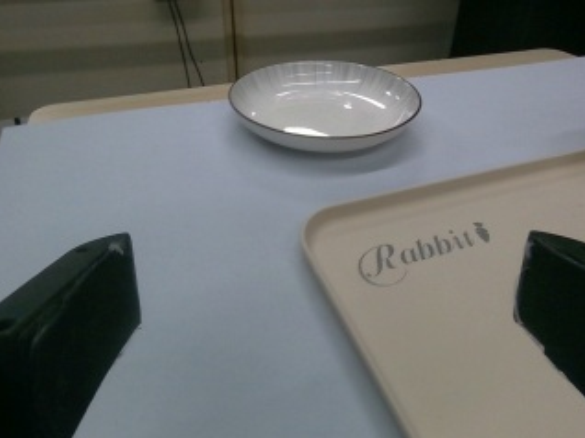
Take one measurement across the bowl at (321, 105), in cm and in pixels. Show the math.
True size ≈ 17.3 cm
Edge pixels: (232, 106), (420, 106)
Size in the image = 420 - 232 = 188 px
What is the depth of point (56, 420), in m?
0.062
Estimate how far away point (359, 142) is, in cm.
32.7
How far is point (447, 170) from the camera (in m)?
0.340
